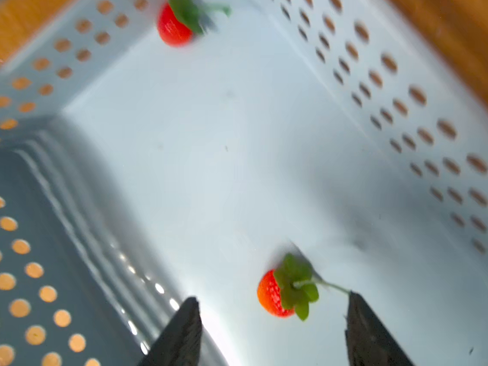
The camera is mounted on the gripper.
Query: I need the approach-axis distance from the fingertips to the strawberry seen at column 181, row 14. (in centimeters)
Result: 13.5 centimeters
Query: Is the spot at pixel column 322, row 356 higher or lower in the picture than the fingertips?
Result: lower
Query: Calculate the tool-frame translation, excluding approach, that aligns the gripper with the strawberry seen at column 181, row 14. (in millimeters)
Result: left: 52 millimeters / up: 76 millimeters
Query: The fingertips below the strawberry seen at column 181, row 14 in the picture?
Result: yes
